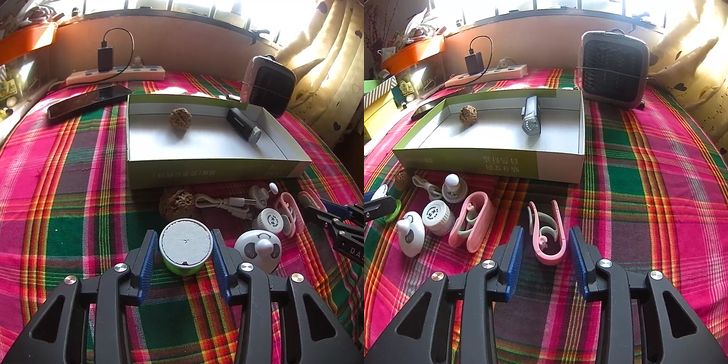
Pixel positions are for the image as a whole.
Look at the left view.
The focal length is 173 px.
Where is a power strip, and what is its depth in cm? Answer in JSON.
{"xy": [115, 76], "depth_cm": 32.4}
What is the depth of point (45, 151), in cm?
17.0
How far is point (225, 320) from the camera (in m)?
0.100
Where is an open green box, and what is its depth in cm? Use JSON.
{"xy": [210, 168], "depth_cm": 15.6}
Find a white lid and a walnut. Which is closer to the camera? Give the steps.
White lid: at (185, 244), depth ≈ 10.3 cm
Walnut: at (177, 203), depth ≈ 13.0 cm
Comparison: 10.3 < 13.0
Closer to the camera: white lid
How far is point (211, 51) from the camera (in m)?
0.438
